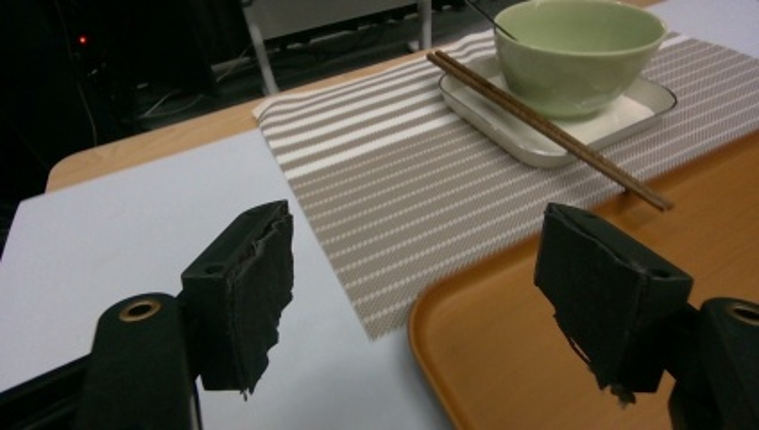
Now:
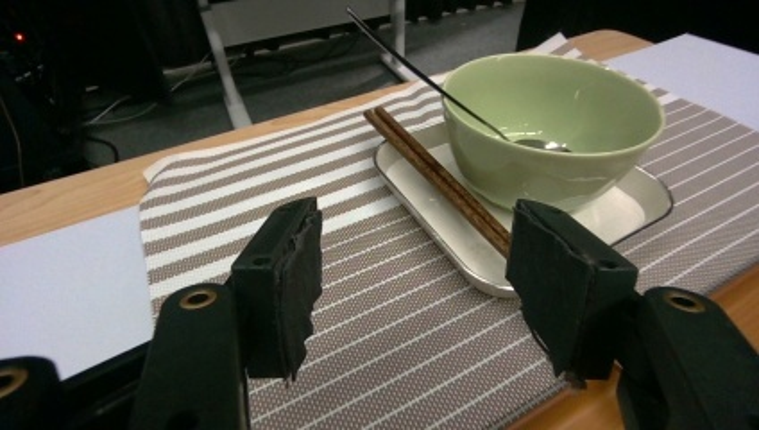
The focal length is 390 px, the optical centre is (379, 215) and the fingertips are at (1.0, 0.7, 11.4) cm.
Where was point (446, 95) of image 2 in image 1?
[497, 26]
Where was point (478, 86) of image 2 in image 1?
[521, 25]
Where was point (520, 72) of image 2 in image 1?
[553, 12]
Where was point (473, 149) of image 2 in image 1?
[519, 63]
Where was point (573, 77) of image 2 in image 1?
[598, 14]
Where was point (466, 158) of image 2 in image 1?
[514, 75]
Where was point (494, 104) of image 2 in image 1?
[535, 36]
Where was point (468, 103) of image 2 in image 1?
[514, 34]
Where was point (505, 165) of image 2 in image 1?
[546, 70]
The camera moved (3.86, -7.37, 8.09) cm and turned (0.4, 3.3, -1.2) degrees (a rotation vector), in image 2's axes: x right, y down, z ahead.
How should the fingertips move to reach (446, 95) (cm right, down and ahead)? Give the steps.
In image 1: (497, 26)
Lens distortion: small
Without the rotation = (497, 26) rotated by (-0.4, -3.3, 1.2) degrees = (476, 35)
Disparity in y = 35 − 95 = -60 px
Pixels from centre = 35 − 215 = -180 px
Depth = (focal length × move down − pixels from centre × move ahead) ÷ disparity = (390 × (-7.37) − (-180) × 8.09) ÷ (-60) = (-2874.3 − (-1456.2)) ÷ (-60) = -1418.1 ÷ (-60) = 23.6 cm
Right of the camera = (x − centre x) × depth ÷ focal length = (446 − 379) × 23.6 ÷ 390 = 4.1 cm
Down from the camera = (y − centre y) × depth ÷ focal length = (95 − 215) × 23.6 ÷ 390 = -7.3 cm
Offset = (right, down, depth) − fingertips = (4.1, -7.3, 23.6) − (1.0, 0.7, 11.4) = (3.1, -8.0, 12.2) cm
Between the fingers? no
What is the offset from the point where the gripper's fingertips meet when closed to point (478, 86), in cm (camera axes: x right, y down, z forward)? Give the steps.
In image 1: (521, 25)
Lens distortion: small
Without the rotation = (521, 25) rotated by (-0.4, -3.3, 1.2) degrees = (499, 35)
Disparity in y = 35 − 86 = -51 px
Pixels from centre = 35 − 215 = -180 px
Depth = (focal length × move down − pixels from centre × move ahead) ÷ disparity = (390 × (-7.37) − (-180) × 8.09) ÷ (-51) = (-2874.3 − (-1456.2)) ÷ (-51) = -1418.1 ÷ (-51) = 27.8 cm
Right of the camera = (x − centre x) × depth ÷ focal length = (478 − 379) × 27.8 ÷ 390 = 7.1 cm
Down from the camera = (y − centre y) × depth ÷ focal length = (86 − 215) × 27.8 ÷ 390 = -9.2 cm
Offset = (right, down, depth) − fingertips = (7.1, -9.2, 27.8) − (1.0, 0.7, 11.4) = (6.1, -9.9, 16.4) cm
Between the fingers? no
